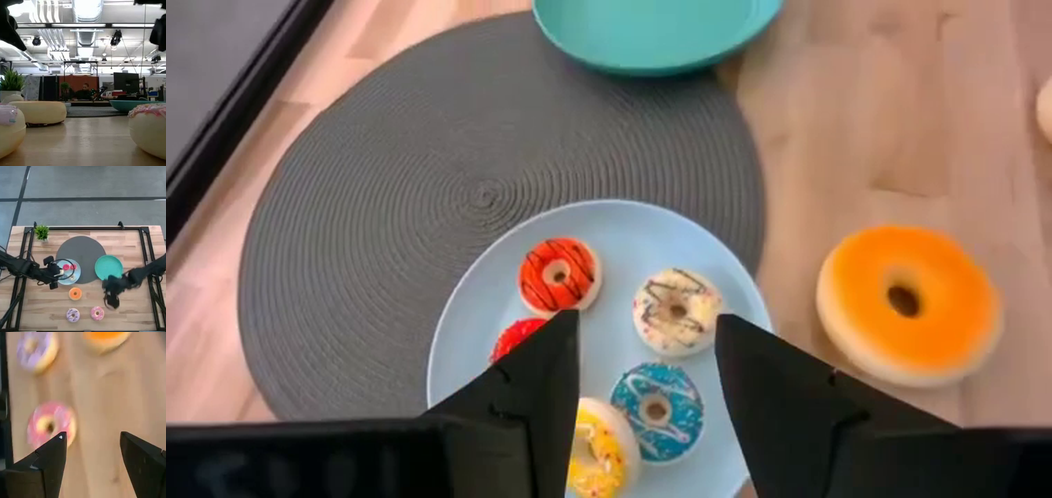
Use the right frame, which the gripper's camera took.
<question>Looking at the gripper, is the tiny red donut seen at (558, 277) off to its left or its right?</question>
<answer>left</answer>
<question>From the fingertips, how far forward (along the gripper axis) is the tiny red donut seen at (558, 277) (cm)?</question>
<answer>14.2</answer>
